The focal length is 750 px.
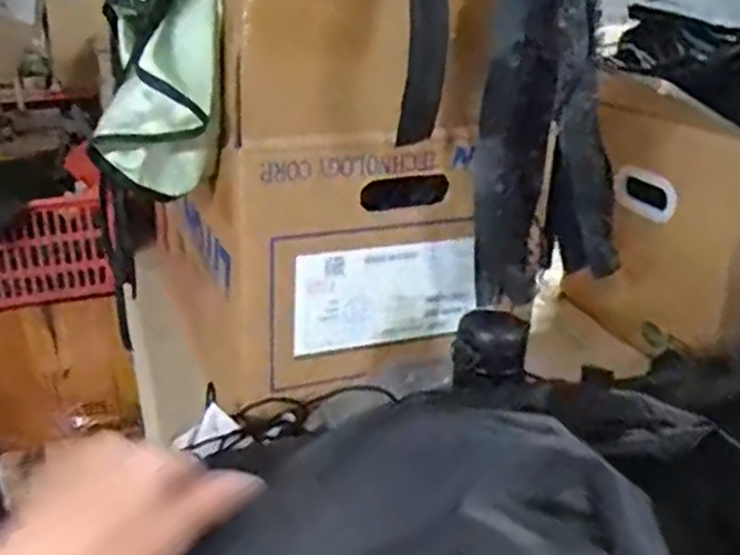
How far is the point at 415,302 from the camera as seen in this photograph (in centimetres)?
71.1

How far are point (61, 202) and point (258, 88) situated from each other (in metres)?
0.57

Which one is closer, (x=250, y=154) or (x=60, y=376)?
(x=250, y=154)

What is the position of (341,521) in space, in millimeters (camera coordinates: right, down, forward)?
(-16, 131, 411)

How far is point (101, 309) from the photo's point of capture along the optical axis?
1165mm

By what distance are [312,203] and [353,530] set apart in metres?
0.30

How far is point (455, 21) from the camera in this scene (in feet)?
2.01

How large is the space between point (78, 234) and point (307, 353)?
558 millimetres

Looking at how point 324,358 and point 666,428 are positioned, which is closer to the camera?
point 666,428

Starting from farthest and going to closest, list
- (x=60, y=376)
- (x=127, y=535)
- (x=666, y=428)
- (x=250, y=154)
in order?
1. (x=60, y=376)
2. (x=250, y=154)
3. (x=666, y=428)
4. (x=127, y=535)

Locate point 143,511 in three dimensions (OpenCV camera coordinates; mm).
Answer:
(-114, 117, 374)

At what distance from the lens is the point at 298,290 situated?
0.66 m

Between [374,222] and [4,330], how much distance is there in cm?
79.2

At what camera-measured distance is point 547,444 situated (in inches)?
16.79

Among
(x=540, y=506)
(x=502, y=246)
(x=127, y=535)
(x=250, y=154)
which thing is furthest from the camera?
(x=502, y=246)

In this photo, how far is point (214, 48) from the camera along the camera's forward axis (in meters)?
0.58

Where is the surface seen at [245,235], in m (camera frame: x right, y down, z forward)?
(-0.106, -0.036, 0.631)

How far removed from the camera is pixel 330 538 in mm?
406

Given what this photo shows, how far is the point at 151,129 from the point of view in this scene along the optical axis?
572 millimetres

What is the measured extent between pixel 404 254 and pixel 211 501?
33.7 cm

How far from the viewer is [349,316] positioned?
2.270ft

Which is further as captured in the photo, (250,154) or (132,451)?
(250,154)

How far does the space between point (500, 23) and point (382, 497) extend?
38.4 centimetres
